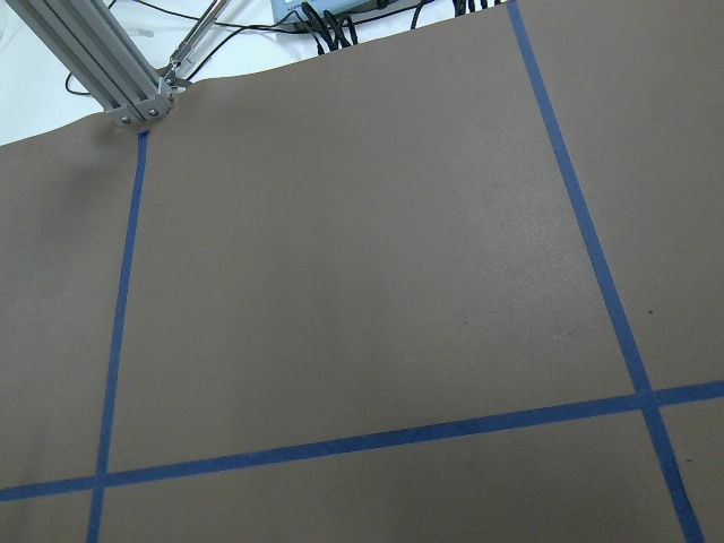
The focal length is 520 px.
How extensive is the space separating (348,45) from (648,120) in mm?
335

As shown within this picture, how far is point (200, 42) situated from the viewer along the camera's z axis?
0.791 meters

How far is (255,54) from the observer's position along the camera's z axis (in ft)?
2.450

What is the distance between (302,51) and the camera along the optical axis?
72.6cm

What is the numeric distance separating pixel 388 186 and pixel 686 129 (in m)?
0.240

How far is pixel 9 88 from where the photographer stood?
34.27 inches

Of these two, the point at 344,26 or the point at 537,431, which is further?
the point at 344,26

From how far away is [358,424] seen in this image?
370mm

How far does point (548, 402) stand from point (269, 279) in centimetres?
23.8

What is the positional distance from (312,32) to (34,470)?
578 millimetres

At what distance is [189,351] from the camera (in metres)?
0.432

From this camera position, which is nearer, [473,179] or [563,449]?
[563,449]

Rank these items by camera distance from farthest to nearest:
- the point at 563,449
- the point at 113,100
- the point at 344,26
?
the point at 344,26
the point at 113,100
the point at 563,449

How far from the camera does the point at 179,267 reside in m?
0.474

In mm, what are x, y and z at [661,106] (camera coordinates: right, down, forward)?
(244, -133, 425)

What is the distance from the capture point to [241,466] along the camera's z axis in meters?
0.378

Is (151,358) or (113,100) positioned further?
(113,100)

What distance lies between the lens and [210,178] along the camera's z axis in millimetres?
514

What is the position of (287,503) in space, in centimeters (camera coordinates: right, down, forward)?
(-5.1, 16.1, 35.8)

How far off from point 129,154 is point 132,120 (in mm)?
41

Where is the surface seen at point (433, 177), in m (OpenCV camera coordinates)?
(0.062, -0.080, 0.449)

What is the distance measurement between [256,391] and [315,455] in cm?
6.9

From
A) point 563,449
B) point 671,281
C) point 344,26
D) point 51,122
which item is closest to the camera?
point 563,449
